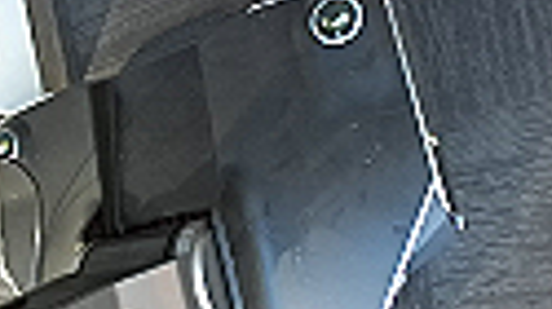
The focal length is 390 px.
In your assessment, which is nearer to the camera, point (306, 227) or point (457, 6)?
point (306, 227)

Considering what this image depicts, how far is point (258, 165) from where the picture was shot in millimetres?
459

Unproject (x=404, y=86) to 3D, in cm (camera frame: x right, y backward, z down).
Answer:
(13.0, -42.0, -7.0)

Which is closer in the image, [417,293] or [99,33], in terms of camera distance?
[417,293]

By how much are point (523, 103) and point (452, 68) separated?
0.12 m

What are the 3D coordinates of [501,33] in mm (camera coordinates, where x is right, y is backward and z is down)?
(344, -650, -187)

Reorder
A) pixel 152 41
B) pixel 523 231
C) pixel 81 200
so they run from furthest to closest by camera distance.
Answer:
pixel 152 41 → pixel 523 231 → pixel 81 200

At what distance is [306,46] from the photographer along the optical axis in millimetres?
455

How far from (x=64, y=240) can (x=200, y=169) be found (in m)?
0.24

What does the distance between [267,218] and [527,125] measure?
45.6cm

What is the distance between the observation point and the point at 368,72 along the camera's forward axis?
0.43 metres

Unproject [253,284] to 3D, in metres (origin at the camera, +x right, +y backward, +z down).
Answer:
(-0.026, -0.443, 0.152)

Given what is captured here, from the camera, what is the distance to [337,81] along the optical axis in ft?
1.45

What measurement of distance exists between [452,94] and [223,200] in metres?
0.43

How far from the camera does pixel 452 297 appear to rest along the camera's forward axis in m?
0.69

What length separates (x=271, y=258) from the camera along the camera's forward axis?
1.448 feet

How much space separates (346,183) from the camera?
0.43m

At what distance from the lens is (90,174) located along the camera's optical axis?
1.752ft

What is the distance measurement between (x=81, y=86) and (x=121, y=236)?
0.819 feet

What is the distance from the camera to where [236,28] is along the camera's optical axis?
0.49 m

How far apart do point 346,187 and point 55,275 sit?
44.7 cm

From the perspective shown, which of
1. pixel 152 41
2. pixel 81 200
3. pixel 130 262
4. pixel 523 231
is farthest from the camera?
pixel 152 41

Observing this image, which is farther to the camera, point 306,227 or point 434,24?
point 434,24
